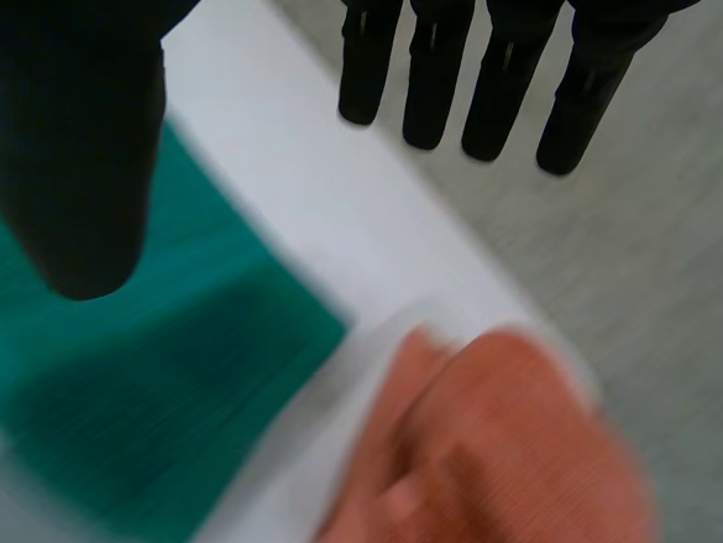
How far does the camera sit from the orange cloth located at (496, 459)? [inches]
9.2 inches

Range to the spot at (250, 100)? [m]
0.430 meters

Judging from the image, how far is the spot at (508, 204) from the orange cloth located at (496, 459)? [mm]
407 millimeters

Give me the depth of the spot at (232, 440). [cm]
22.4 centimeters

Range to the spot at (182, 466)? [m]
0.203 meters

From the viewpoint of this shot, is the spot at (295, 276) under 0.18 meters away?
no

